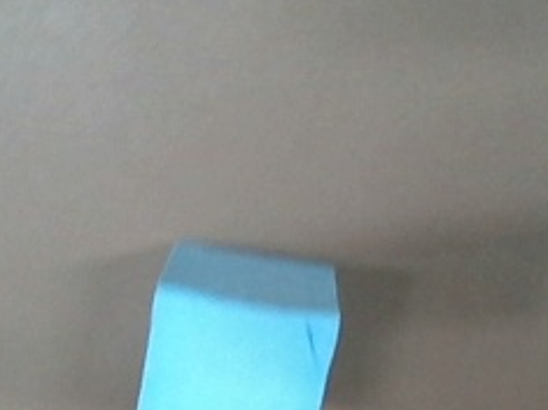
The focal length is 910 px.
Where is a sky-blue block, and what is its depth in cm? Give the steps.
Position in the image: (243, 334)
Edge pixels: (150, 344), (327, 375)
Size in pixels = √((327 − 150)² + (375 − 344)²) = 180 px
True size ≈ 5.9 cm
Distance from the camera = focal length × true size ÷ size in pixels = 910 × 5.9 ÷ 180 = 29.8 cm
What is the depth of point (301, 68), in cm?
31.9
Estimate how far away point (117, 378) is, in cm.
36.2
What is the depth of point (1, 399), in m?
0.37
